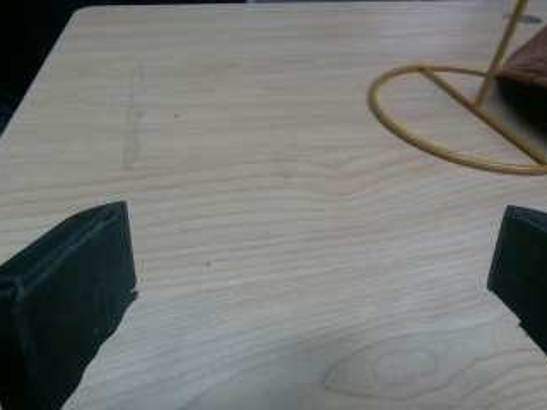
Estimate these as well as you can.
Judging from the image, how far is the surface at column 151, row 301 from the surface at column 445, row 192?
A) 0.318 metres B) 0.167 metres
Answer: B) 0.167 metres
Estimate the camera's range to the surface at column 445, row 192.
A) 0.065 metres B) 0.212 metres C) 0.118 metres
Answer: B) 0.212 metres
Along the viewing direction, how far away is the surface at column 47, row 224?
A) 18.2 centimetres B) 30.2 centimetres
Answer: A) 18.2 centimetres
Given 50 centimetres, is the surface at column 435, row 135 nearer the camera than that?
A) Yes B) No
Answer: A) Yes
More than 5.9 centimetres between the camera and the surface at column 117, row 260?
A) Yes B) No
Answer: A) Yes
